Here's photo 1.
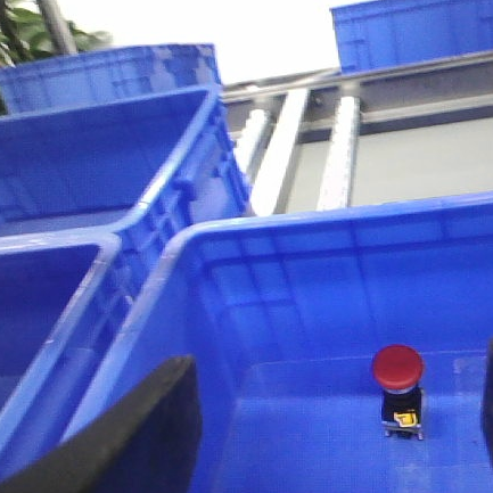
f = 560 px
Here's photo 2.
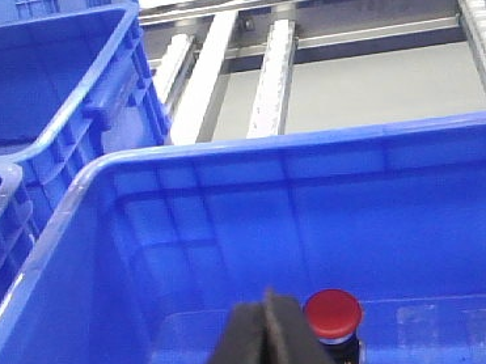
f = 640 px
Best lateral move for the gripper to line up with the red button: right.
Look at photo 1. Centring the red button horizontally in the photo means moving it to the left.
